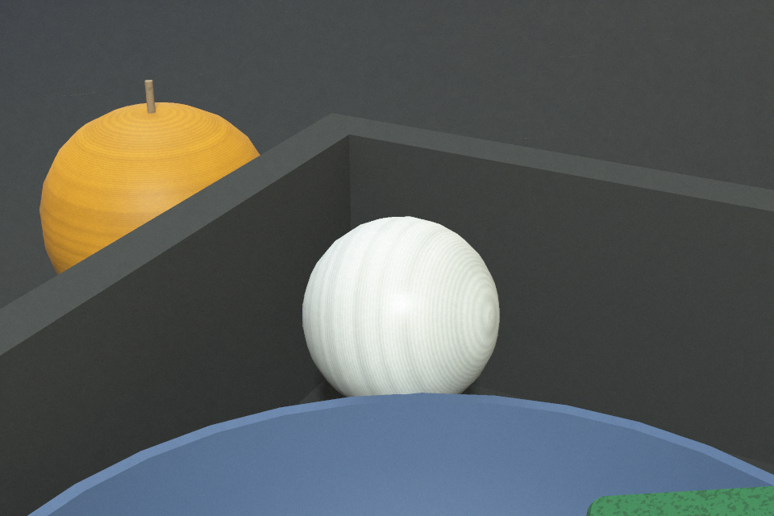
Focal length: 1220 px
the ball at (401, 310) vs the surface at (88, 210) nearer = ball at (401, 310)
Euclidean the surface at (722, 314)–the ball at (401, 310) (mm) = 110
lens-to-surface at (393, 239) distance (mm) = 252
closer to camera (the surface at (290, 409) vs the surface at (27, 263)) = surface at (290, 409)
the surface at (139, 95) depth estimate (mm) = 616
